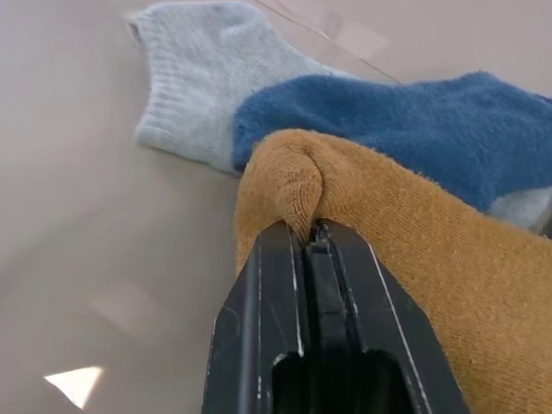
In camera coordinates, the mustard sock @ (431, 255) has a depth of 10.8 centimeters.
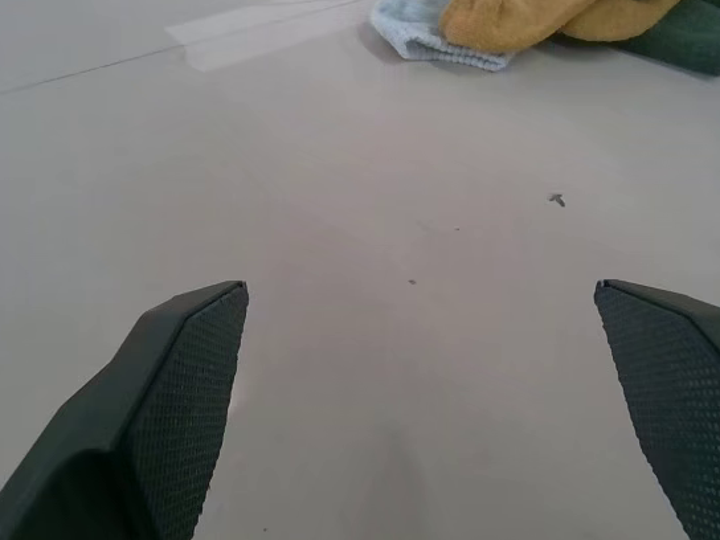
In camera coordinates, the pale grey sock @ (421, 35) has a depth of 31.5 centimeters.
